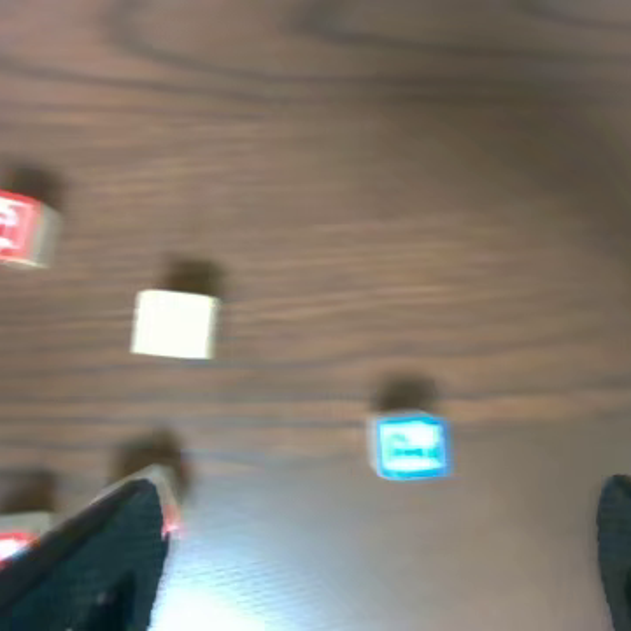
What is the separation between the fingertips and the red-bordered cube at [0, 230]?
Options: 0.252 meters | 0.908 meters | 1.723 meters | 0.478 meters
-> 0.252 meters
